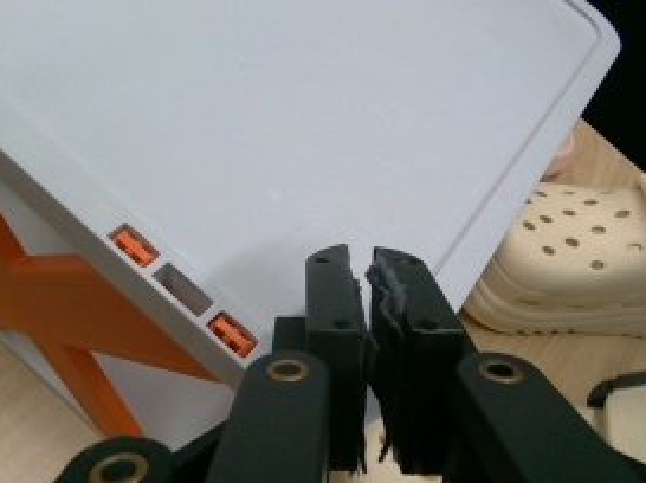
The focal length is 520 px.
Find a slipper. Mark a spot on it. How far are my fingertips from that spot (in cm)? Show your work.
Where the fingertips would meet: at (356, 293), depth: about 11.2 cm
Slipper: at (614, 266), depth: about 32.0 cm
Forward = object depth - fingertip depth = 32.0 - 11.2 = 20.8 cm
Right of the fingertips: about 18.0 cm
Down from the fingertips: about -1.3 cm
Straight-line distance = sqrt(forward^2 + right^2 + down^2) = sqrt(20.8^2 + 18.0^2 + (-1.3)^2) = 27.5 cm
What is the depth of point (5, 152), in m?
0.101
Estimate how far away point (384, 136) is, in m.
0.144
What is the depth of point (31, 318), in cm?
17.2
